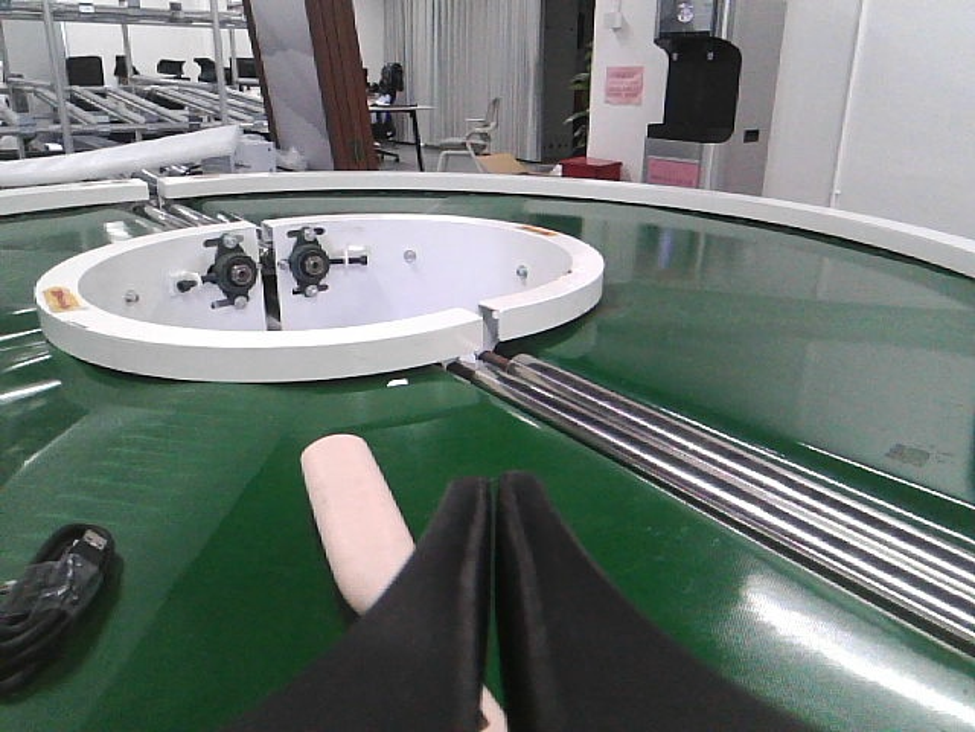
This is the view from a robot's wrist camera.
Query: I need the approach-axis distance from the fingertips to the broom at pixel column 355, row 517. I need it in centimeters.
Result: I'd say 20.3 cm.
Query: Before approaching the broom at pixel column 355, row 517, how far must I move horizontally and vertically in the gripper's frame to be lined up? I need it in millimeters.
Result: Move the gripper 59 mm left and 136 mm down.
